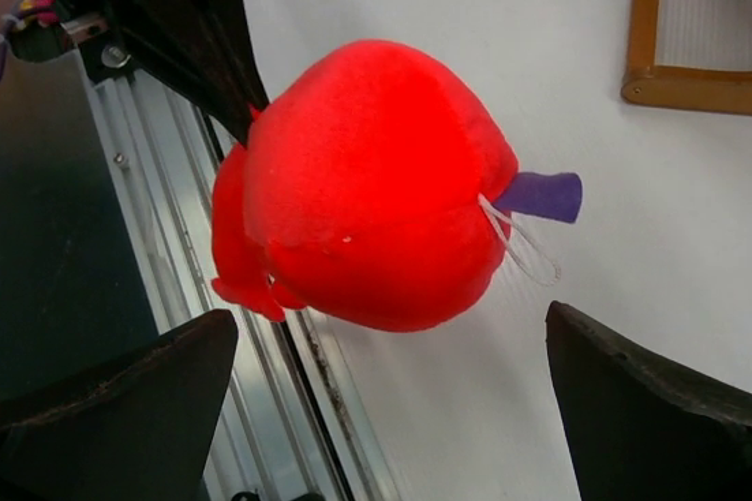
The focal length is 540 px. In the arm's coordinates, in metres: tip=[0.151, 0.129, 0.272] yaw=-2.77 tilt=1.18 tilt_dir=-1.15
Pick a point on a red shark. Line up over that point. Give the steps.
Red shark: at (371, 205)
Going straight down, the gripper lands at: (447, 382)
Offset right in the picture ~ -0.009 m
Offset up in the picture ~ 0.041 m
Picture right, in the arm's axes = (cos(yaw), sin(yaw)) = (cos(-2.77), sin(-2.77)) = (-0.932, -0.363)
Picture up, in the arm's axes = (-sin(yaw), cos(yaw)) = (0.363, -0.932)
Move = offset right * picture right + offset up * picture up = -0.009 * (-0.932, -0.363) + 0.041 * (0.363, -0.932) = (0.023, -0.035) m
New position = tip + move = (0.151, 0.129) + (0.023, -0.035) = (0.174, 0.094) m
Distance to move = sqrt(0.023**2 + (-0.035)**2) = 0.042 m
Lined up before the move (within 0.02 m)? 0.042 >= 0.02, so no
